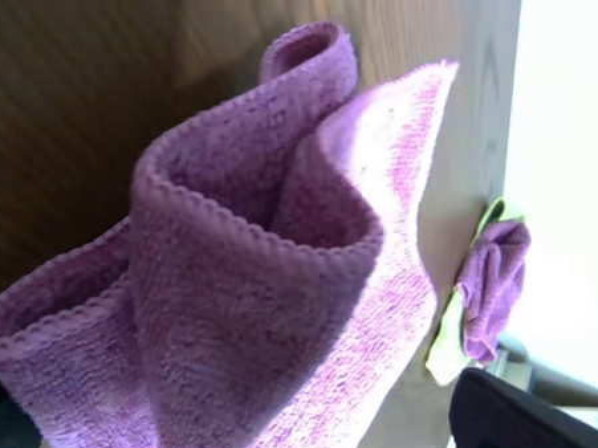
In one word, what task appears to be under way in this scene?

Folding

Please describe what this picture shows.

The picture shows a close view of a crumpled purple cloth with stitched edges on a brown wood-grain surface, with smaller purple and light green fabric in the background near a pale surface.

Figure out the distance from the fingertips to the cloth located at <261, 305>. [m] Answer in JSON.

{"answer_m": 0.032}

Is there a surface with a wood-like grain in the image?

Yes, there is.

